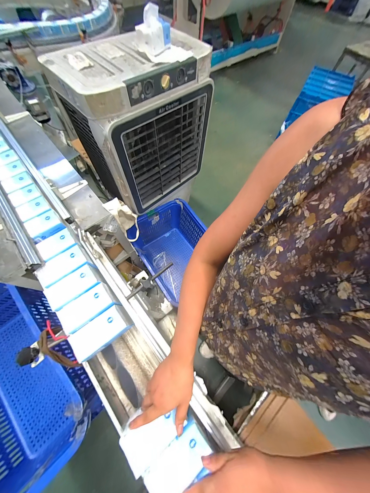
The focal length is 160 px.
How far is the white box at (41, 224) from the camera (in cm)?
49.2
